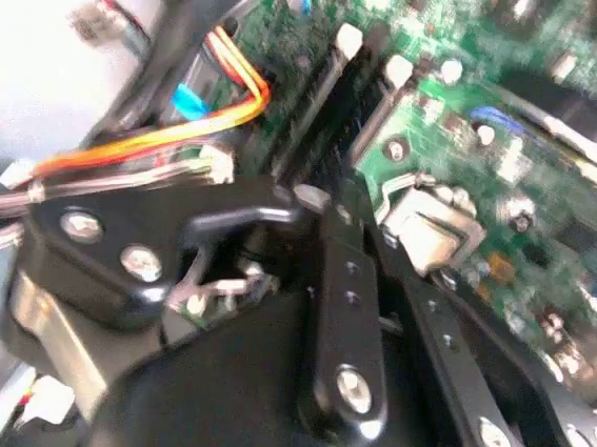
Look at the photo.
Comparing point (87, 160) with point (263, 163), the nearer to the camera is point (87, 160).
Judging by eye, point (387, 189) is 191 millimetres from the camera.
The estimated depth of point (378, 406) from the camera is 65 millimetres.
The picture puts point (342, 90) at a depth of 163 millimetres.
